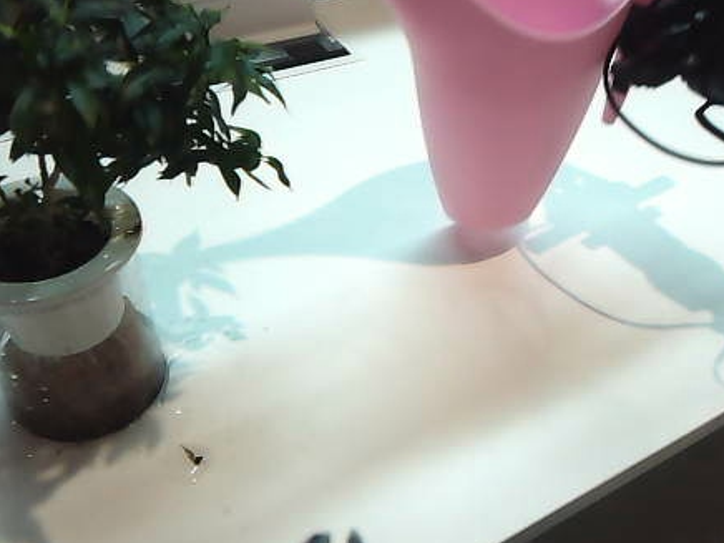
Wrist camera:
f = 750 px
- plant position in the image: (47, 195)
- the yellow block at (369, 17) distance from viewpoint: not found
